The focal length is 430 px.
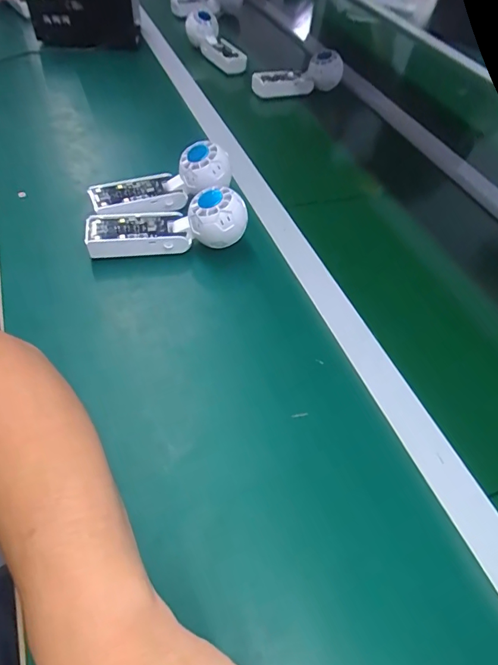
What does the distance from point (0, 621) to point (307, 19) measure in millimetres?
2013

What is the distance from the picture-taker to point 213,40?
872 millimetres

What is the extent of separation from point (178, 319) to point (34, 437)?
0.19m

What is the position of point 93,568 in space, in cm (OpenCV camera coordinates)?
(-7.4, 11.3, 20.2)

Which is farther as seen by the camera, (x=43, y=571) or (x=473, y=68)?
(x=473, y=68)

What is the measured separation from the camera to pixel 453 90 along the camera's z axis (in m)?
1.25

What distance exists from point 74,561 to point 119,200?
380 millimetres

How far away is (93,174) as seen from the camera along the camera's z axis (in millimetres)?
560

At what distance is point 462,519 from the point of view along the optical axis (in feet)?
1.10

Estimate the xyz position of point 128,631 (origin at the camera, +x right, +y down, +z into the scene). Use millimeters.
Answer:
(-54, 135, 190)

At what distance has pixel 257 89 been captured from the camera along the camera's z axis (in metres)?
0.80

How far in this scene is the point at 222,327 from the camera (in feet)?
1.38

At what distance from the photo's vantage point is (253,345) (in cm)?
40.5

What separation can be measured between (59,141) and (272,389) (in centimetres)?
52.8

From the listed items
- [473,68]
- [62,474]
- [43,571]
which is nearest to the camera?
[43,571]

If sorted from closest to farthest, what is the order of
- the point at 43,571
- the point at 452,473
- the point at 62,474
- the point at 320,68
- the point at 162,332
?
the point at 43,571, the point at 62,474, the point at 452,473, the point at 162,332, the point at 320,68

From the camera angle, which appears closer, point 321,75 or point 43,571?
point 43,571

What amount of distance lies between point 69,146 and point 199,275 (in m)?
0.33

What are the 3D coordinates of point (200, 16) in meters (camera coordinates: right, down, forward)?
(-0.097, -0.632, 0.862)

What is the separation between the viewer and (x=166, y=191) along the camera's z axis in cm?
51.8

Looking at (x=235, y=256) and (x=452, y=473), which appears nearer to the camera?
(x=452, y=473)

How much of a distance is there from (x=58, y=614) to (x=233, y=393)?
0.673 feet

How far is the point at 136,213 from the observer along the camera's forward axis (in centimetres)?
47.1
